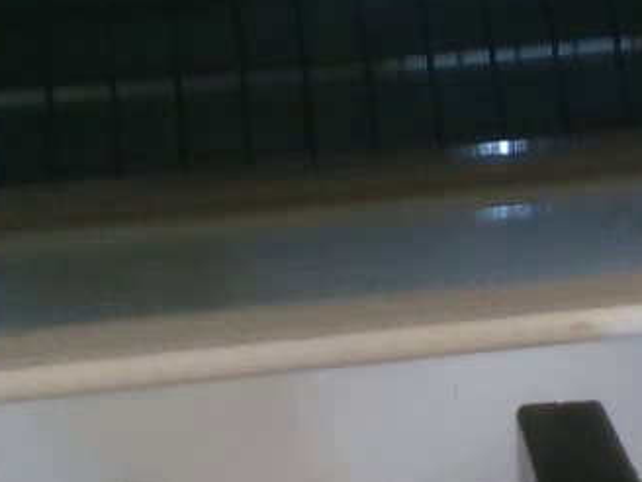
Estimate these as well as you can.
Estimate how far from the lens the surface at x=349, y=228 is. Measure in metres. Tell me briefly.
The surface at x=349, y=228 is at a depth of 0.456 meters.

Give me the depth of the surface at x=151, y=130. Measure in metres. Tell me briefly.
From the lens, the surface at x=151, y=130 is about 0.468 meters away.

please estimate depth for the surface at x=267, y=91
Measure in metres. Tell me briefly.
The surface at x=267, y=91 lies at roughly 0.473 meters from the camera.

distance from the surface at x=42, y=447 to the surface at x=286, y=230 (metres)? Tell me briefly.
Going straight from the surface at x=42, y=447 to the surface at x=286, y=230 covers 0.122 meters.

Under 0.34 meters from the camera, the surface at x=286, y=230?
No.

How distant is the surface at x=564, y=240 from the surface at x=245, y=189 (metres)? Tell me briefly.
The surface at x=245, y=189 and the surface at x=564, y=240 sit about 0.126 meters from each other.

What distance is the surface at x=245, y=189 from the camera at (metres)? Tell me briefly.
The distance between the lens and the surface at x=245, y=189 is 0.456 meters.

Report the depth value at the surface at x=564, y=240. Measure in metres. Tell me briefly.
In this image, the depth of the surface at x=564, y=240 is roughly 0.462 meters.

